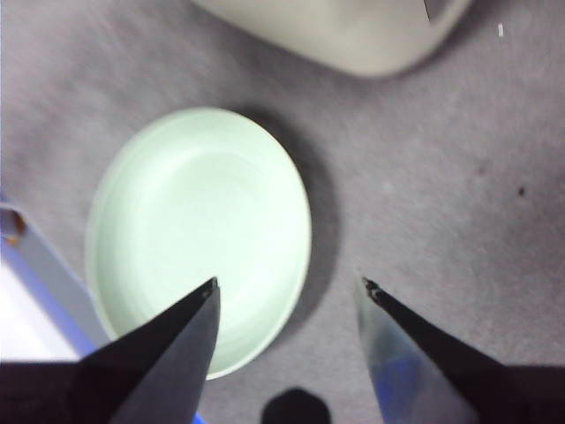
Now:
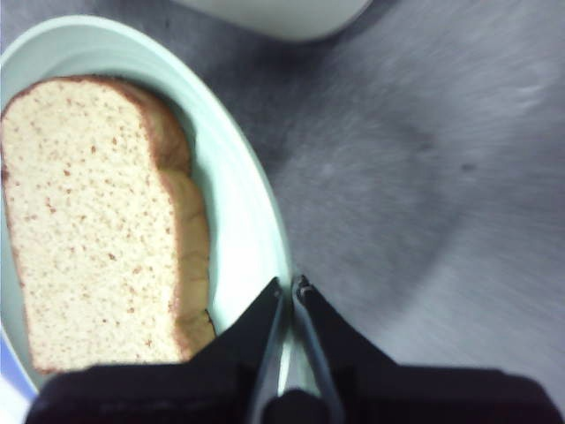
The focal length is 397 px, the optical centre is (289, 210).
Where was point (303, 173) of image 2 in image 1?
[365, 190]
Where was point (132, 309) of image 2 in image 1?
hidden
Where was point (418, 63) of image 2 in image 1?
[477, 99]
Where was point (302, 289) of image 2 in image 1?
on the gripper
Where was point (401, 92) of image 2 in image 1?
[460, 123]
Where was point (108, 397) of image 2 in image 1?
on the gripper
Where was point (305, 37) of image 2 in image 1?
[377, 74]
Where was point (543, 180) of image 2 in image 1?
out of view
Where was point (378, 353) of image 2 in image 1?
on the gripper
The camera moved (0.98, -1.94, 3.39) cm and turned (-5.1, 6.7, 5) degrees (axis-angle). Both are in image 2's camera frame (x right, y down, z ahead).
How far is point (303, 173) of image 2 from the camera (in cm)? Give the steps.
Same point in image 1: (365, 190)
Lens distortion: small
With the camera's turn undone = (365, 190) rotated by (5.1, -6.7, -5) degrees = (315, 150)
Parallax in y = 150 − 173 = -23 px
Pixels from centre = 150 − 210 = -60 px
Depth = (focal length × move down − pixels from centre × move ahead) ÷ parallax = (397 × (-1.94) − (-60) × 3.39) ÷ (-23) = (-770.18 − (-203.4)) ÷ (-23) = -566.78 ÷ (-23) = 24.6 cm
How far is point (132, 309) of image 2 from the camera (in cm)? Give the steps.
Same point in image 1: hidden, so can't triangulate
Depth ≈ 18.0 cm
